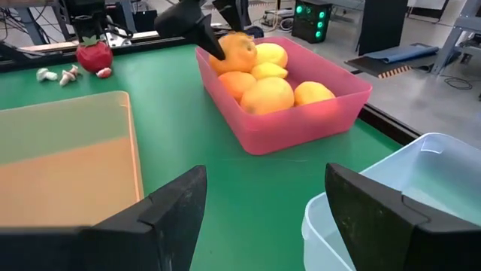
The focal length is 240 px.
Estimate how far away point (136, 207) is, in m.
0.067
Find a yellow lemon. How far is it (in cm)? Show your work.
Pixel: (266, 70)
Endpoints: (251, 71), (284, 69)
Size in pixels = sqrt((284 - 251)**2 + (71 - 69)**2) = 33 px
Physical size ~ 5.6 cm
Depth = focal length * physical size / size in pixels = 240 * 5.6 / 33 = 40.7 cm
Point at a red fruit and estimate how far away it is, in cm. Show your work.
Pixel: (94, 55)
Endpoints: (85, 70), (102, 42)
Size in pixels = sqrt((102 - 85)**2 + (70 - 42)**2) = 33 px
Physical size ~ 6.7 cm
Depth = focal length * physical size / size in pixels = 240 * 6.7 / 33 = 48.7 cm
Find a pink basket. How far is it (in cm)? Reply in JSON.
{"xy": [278, 130], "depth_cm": 29.1}
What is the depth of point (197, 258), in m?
0.211
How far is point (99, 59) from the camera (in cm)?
49.3
